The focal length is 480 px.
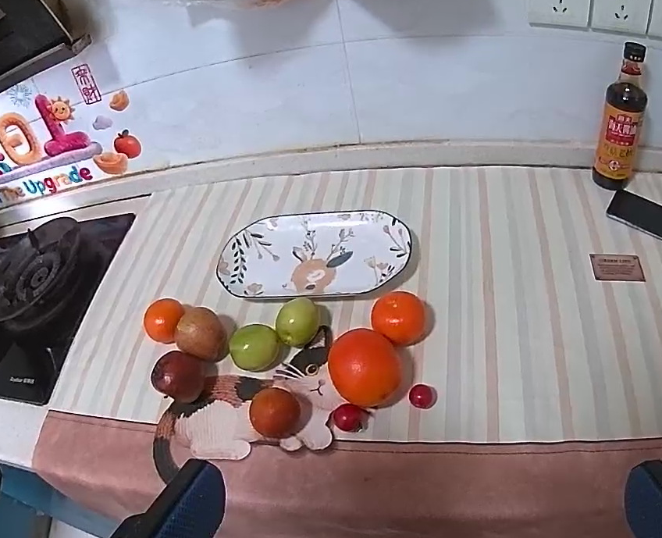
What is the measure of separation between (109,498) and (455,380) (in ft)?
1.582

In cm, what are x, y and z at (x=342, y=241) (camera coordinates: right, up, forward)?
(1.6, 4.0, 70.3)

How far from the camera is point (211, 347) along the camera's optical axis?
59.3 centimetres

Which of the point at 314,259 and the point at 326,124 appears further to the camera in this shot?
the point at 326,124

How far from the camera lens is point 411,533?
45.0 cm

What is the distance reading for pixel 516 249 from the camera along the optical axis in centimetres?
63.6

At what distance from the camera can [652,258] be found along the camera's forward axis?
0.576 meters

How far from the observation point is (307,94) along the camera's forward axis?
74.6 centimetres

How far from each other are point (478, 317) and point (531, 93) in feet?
1.220

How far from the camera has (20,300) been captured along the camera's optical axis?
0.780 meters

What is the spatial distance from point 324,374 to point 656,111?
65.8cm

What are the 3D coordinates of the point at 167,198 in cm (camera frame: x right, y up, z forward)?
(-32.3, 14.1, 90.4)

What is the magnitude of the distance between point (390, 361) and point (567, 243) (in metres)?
0.329

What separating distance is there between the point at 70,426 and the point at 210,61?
58.5 cm

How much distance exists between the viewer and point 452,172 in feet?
2.555

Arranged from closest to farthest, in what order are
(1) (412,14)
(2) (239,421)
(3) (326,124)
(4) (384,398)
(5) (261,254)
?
(4) (384,398)
(2) (239,421)
(1) (412,14)
(5) (261,254)
(3) (326,124)

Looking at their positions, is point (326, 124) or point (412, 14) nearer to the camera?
point (412, 14)

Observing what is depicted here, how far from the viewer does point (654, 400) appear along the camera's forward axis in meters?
0.442

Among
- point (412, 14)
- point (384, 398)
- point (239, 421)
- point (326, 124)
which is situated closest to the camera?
point (384, 398)

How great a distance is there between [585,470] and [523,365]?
0.144 m

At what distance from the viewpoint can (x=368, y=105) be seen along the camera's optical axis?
745 millimetres

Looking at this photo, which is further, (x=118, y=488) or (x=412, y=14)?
(x=412, y=14)

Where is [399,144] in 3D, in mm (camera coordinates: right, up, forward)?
(108, 208, 784)
